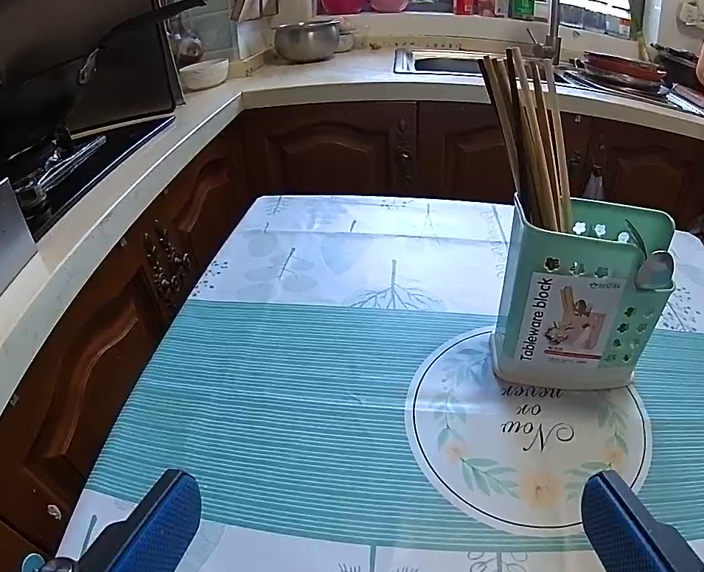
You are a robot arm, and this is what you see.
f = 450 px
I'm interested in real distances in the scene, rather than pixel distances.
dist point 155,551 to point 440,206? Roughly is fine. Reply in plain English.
Looks like 57 cm.
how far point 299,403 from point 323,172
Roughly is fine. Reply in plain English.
Roughly 71 cm in a straight line.
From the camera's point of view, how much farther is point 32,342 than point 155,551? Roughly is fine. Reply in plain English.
26 cm farther.
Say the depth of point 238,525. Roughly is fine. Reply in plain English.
It's roughly 27 cm from the lens.
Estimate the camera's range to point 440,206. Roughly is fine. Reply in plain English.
About 60 cm.
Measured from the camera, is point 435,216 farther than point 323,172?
no
